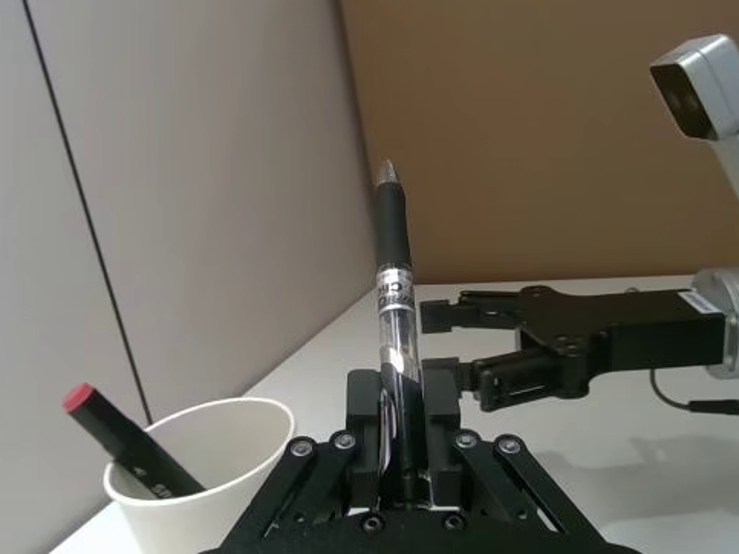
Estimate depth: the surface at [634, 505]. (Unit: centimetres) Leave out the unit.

36

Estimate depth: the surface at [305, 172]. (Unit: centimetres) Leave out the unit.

74

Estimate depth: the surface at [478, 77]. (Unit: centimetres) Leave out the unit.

72

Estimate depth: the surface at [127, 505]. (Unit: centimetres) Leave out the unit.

25

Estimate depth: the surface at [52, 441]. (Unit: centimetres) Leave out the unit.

43

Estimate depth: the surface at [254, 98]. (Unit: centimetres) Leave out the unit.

65

